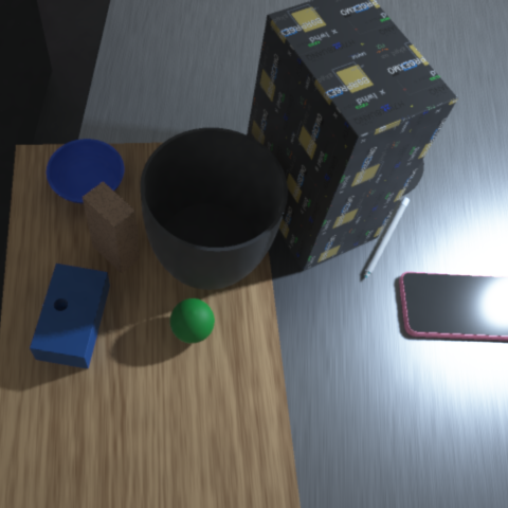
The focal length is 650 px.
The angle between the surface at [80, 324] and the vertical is 90°.
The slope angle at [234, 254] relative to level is 90°.
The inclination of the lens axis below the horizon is 61°.
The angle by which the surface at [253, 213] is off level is 75°.
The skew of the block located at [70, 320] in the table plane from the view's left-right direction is 83°.
